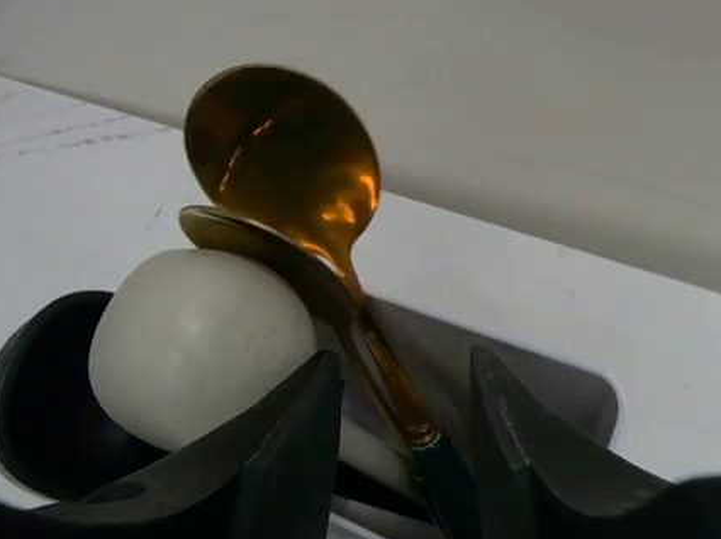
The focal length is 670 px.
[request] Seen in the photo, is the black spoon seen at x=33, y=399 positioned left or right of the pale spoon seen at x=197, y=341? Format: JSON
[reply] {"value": "left"}
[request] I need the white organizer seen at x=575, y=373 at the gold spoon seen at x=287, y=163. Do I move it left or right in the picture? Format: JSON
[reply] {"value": "left"}
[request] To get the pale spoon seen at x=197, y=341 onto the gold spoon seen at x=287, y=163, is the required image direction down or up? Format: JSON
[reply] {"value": "up"}
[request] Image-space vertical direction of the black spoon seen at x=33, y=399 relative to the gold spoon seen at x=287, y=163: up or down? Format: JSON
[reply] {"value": "down"}
